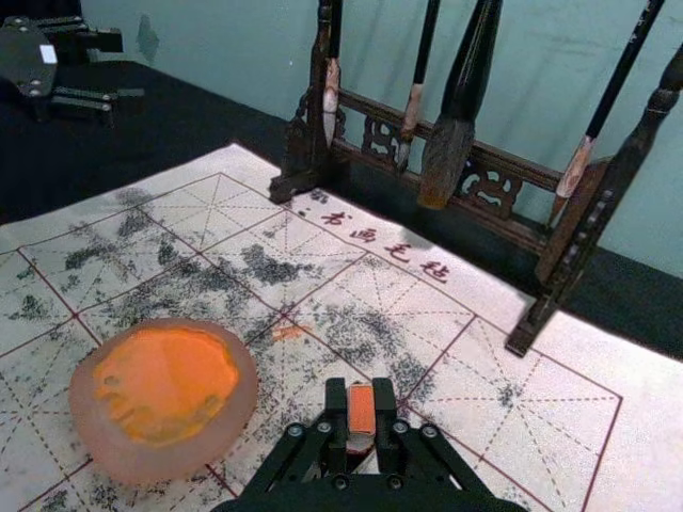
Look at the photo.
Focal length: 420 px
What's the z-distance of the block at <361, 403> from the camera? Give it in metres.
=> It's about 0.155m away.
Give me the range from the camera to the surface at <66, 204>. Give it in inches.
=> 15.1in.
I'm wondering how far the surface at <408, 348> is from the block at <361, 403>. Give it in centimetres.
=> It's about 13.2cm.
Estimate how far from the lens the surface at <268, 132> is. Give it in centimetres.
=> The camera is 53.7cm from the surface at <268, 132>.
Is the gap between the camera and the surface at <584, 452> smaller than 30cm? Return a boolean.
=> true
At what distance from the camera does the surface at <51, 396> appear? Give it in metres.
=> 0.237m.
